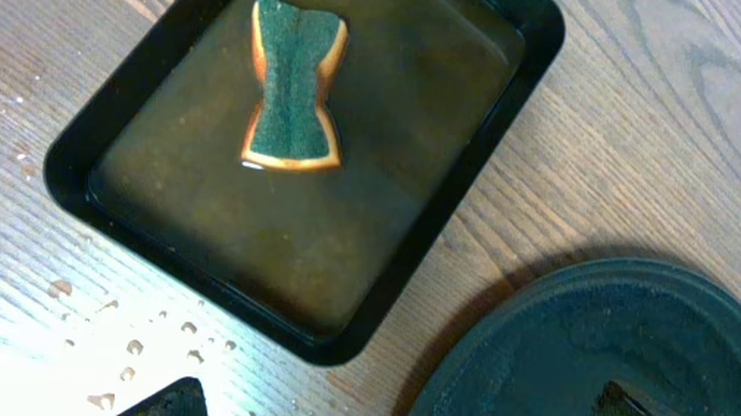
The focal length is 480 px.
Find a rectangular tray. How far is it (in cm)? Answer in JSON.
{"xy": [297, 247], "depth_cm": 29.4}
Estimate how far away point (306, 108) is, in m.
0.270
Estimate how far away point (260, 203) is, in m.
0.288
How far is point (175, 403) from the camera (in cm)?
8.6
